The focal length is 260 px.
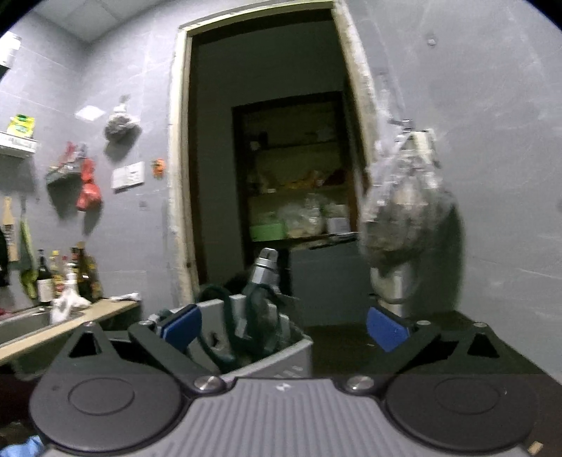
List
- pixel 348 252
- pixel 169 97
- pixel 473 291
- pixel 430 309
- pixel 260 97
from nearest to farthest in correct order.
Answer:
pixel 473 291 → pixel 430 309 → pixel 169 97 → pixel 348 252 → pixel 260 97

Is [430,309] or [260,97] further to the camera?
[260,97]

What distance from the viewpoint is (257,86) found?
1.903 m

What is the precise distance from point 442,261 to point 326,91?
5.861 feet

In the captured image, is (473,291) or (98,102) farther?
(98,102)

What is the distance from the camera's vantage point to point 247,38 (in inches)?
52.27

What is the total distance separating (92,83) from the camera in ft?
2.930

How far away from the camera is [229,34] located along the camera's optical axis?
91.6 cm

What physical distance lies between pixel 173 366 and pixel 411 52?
2.749ft

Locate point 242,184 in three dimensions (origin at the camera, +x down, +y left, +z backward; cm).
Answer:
(-49.7, 34.5, -205.4)

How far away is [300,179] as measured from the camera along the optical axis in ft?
6.716

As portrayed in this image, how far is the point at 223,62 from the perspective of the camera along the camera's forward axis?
1.622 meters

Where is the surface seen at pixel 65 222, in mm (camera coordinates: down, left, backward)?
(-116, 1095, -954)

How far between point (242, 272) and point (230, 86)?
1.596 metres

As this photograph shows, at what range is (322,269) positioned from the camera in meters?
1.178

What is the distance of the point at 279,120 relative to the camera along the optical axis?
2041mm

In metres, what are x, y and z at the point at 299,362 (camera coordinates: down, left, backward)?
(0.094, -0.011, -0.196)

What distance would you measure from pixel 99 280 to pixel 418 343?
123.6 centimetres

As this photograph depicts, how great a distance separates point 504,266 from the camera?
344 mm

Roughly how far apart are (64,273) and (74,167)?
0.485 meters

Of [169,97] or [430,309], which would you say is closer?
[430,309]

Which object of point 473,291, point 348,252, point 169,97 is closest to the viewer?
point 473,291

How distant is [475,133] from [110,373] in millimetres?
585
